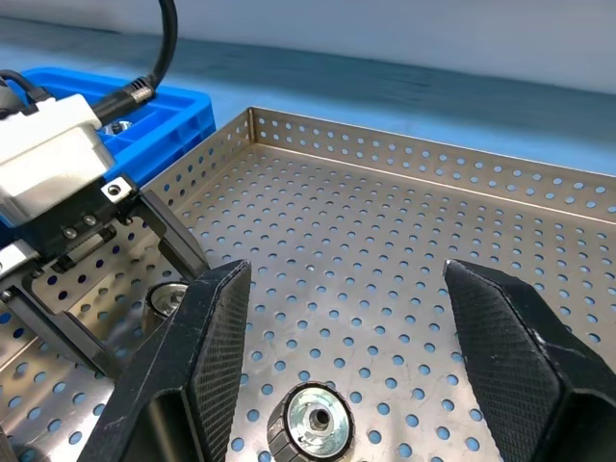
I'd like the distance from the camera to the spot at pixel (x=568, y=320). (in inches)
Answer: Its depth is about 9.4 inches.
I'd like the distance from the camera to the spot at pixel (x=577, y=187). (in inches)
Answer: Its depth is about 12.1 inches.
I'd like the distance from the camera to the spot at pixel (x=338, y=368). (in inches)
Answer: Its depth is about 8.4 inches.
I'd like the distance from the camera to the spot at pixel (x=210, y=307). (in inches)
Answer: Its depth is about 2.9 inches.
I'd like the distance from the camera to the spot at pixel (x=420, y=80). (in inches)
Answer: Its depth is about 19.8 inches.
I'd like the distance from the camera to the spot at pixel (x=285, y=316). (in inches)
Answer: Its depth is about 9.5 inches.
